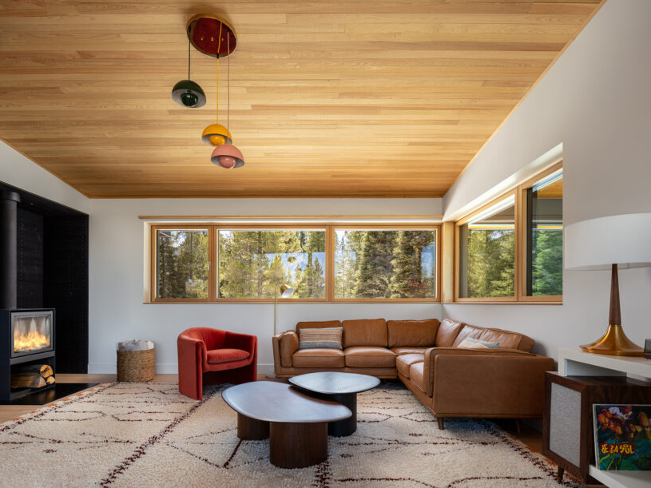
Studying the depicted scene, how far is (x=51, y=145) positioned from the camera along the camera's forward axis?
5084 millimetres

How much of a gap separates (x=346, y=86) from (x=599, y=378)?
9.67 feet

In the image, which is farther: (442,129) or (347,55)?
(442,129)

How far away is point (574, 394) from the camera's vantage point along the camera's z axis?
2362 mm

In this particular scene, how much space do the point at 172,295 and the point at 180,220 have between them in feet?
3.72

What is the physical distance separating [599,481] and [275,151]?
423 cm

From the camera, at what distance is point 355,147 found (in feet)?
16.7

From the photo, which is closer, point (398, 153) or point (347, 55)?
point (347, 55)

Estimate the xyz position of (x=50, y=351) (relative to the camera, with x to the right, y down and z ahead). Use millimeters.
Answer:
(-3313, 1302, 5510)

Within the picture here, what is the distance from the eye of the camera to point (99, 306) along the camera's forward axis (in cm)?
657

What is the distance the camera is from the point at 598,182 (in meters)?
2.79

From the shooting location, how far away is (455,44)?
3.40m

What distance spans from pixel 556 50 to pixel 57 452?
4.70m

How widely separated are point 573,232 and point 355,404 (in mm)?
2183

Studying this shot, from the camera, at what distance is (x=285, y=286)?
644 centimetres

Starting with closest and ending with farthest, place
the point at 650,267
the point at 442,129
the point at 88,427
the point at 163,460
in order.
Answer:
the point at 650,267 → the point at 163,460 → the point at 88,427 → the point at 442,129

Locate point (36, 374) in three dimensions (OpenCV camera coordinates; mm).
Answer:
(-3311, 1492, 5236)

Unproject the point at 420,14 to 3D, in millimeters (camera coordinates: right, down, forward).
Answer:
(666, -1602, 3115)

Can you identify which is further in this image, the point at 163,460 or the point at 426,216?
the point at 426,216

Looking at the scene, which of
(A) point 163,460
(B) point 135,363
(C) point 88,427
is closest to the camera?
(A) point 163,460

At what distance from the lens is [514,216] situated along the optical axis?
4.49 metres

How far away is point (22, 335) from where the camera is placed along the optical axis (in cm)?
508

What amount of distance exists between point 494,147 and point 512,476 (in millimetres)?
3091
